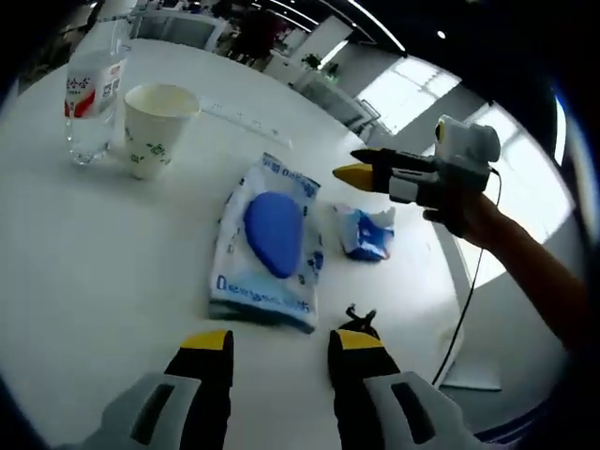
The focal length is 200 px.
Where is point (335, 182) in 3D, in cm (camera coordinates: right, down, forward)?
(8.1, -10.4, 35.9)

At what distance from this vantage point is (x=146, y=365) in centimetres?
9.7

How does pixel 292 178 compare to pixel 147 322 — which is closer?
pixel 147 322

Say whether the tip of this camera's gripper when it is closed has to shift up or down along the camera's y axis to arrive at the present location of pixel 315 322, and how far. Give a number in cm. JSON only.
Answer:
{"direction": "down", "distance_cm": 3.6}

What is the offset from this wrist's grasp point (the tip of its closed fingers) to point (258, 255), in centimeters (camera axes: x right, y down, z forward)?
(-3.1, -3.3, 6.9)

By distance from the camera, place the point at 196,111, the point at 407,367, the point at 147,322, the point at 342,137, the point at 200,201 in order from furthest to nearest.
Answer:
1. the point at 342,137
2. the point at 407,367
3. the point at 200,201
4. the point at 196,111
5. the point at 147,322

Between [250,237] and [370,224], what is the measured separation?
0.670 feet

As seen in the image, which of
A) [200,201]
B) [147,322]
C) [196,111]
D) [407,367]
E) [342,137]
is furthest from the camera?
[342,137]

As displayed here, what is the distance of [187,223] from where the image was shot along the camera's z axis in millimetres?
173

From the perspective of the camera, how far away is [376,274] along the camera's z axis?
0.302 metres

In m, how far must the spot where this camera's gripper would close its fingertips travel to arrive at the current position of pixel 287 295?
0.064

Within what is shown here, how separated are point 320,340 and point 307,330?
0.024 meters

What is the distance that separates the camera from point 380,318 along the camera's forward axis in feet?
0.857

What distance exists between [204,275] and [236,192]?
9.3 centimetres

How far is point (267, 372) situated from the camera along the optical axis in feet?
0.486

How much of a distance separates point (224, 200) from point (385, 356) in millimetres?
205

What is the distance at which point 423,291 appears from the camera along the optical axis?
15.49 inches

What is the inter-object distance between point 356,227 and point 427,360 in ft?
1.114

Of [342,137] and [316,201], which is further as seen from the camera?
[342,137]

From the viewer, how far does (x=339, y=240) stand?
0.285 meters

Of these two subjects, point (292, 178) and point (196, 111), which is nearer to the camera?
point (196, 111)

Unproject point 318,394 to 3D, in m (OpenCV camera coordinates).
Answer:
(0.027, 0.163, 0.159)

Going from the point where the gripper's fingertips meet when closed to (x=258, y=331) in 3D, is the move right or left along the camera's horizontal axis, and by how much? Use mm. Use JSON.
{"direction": "left", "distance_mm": 28}

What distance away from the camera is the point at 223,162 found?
0.766ft

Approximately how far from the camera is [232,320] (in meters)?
0.156

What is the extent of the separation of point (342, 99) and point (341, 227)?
3.004 feet

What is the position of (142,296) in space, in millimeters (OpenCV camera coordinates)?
(-120, 48, 122)
